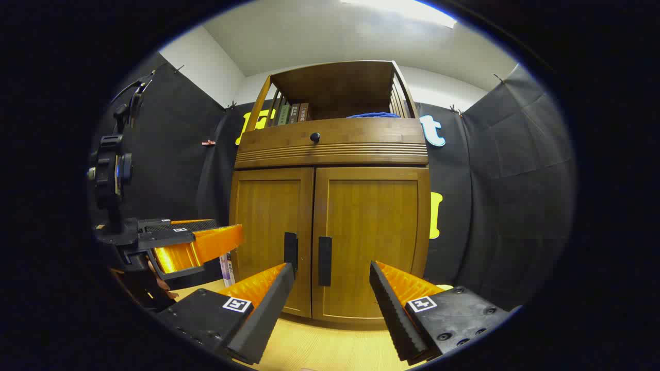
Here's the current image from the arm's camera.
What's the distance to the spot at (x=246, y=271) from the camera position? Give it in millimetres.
394
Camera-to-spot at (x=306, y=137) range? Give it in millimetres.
418
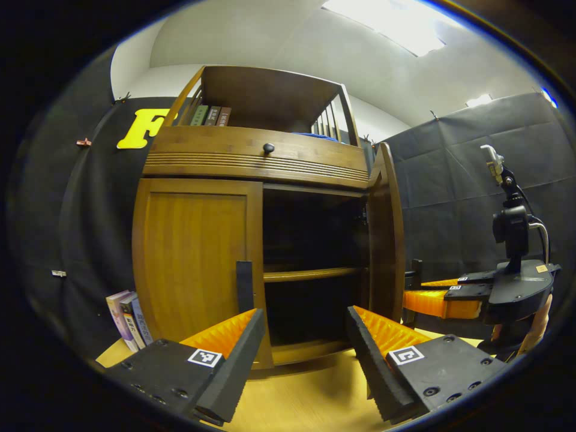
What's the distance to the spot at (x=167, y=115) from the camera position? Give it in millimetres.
390
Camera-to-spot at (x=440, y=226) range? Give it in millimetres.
853
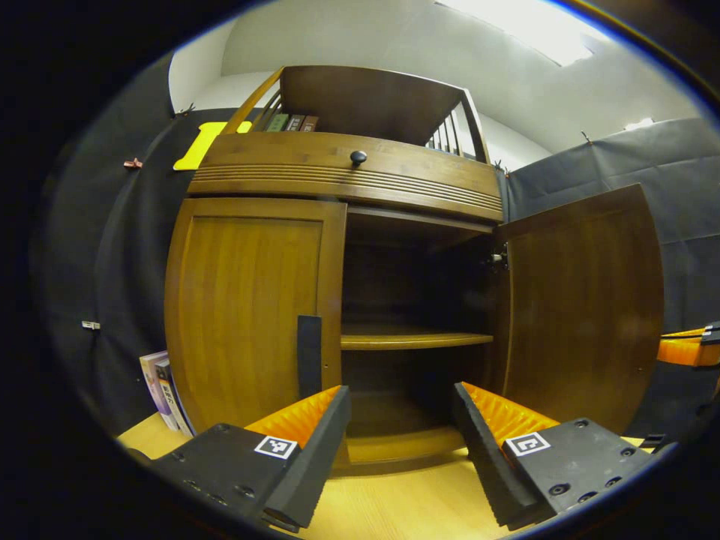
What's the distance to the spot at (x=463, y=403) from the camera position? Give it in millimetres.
107
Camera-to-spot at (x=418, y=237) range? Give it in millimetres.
489
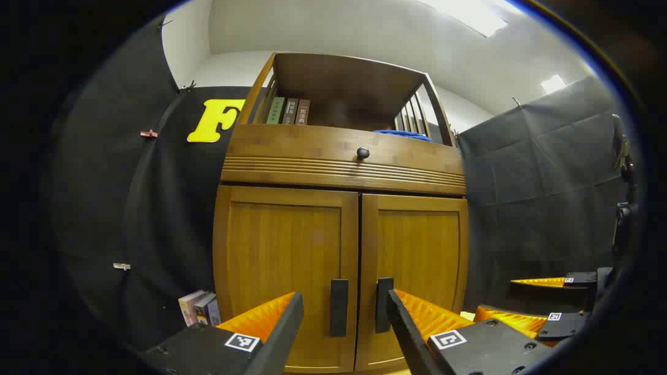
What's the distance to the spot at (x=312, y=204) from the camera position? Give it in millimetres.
366
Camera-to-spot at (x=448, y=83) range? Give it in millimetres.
1715
